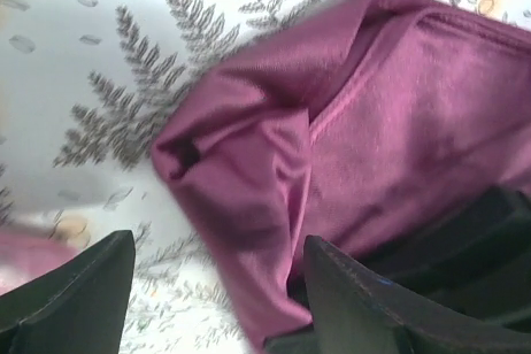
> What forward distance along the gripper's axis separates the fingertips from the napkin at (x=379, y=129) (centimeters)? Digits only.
5.5
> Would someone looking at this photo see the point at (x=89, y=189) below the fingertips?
no
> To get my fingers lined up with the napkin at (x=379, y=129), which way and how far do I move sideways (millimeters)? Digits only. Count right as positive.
66
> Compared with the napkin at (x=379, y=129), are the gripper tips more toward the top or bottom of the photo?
bottom
